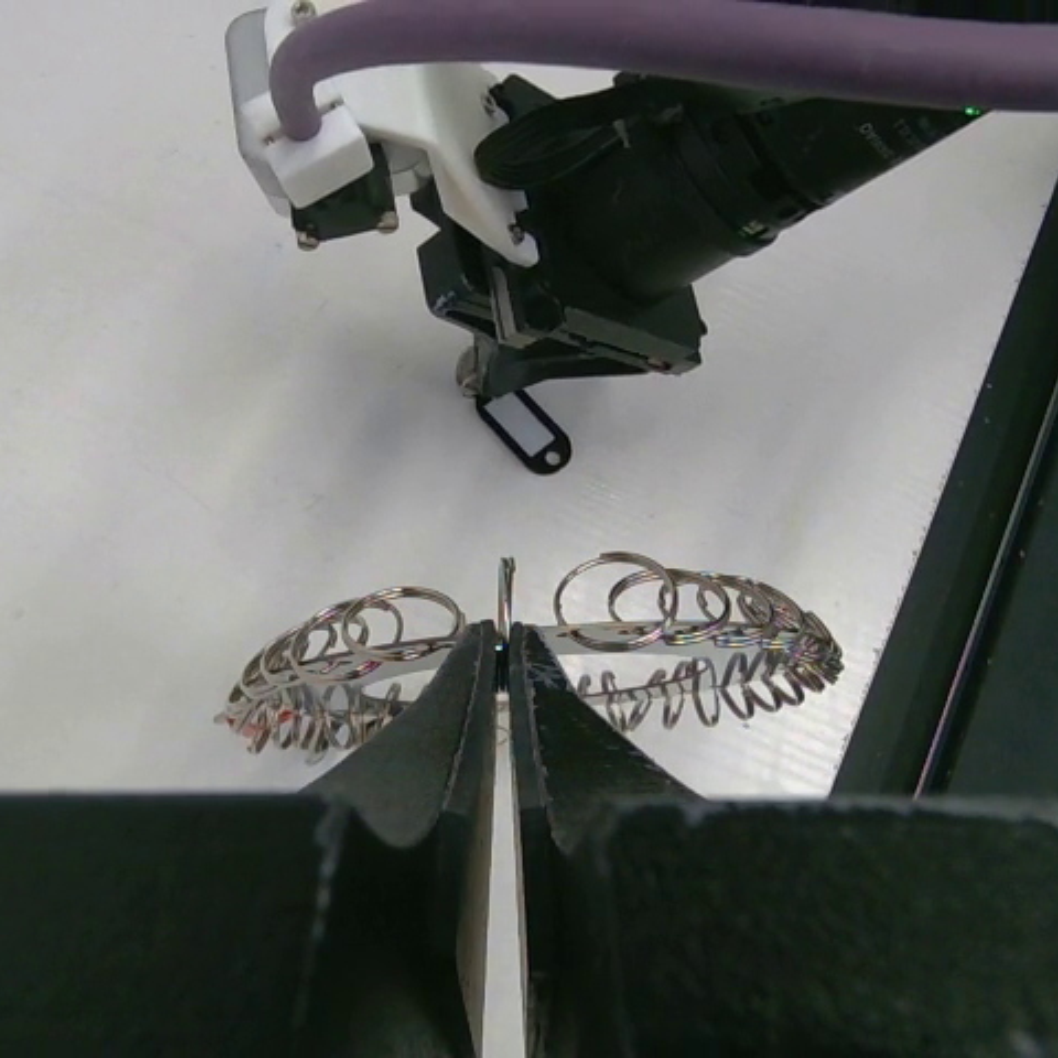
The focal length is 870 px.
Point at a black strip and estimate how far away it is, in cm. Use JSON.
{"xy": [891, 739], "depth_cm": 32.9}
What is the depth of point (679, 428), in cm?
35.8
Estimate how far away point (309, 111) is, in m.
0.171
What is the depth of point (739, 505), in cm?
35.0
